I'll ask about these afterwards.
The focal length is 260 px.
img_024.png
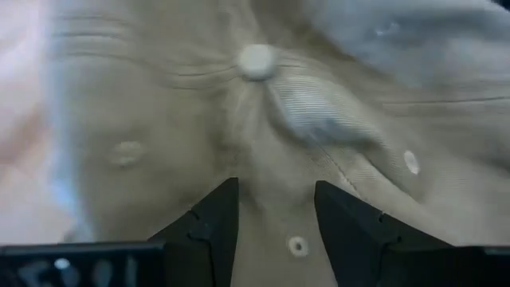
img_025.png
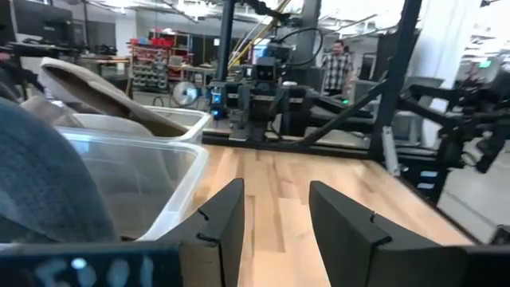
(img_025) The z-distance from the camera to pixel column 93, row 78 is 392 millimeters.
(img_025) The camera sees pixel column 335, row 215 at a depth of 80 millimeters.
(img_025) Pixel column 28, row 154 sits 128 millimeters from the camera.
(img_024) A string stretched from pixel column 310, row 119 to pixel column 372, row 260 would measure 77 millimeters.
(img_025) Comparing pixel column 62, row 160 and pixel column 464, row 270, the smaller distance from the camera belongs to pixel column 464, row 270.
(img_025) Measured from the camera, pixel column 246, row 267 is 310 millimeters away.
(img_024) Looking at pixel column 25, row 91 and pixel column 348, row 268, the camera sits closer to pixel column 348, row 268.
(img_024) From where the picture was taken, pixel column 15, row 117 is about 134 millimeters away.
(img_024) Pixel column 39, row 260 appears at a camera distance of 35 millimeters.
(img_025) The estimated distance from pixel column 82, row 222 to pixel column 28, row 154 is 45 millimeters.
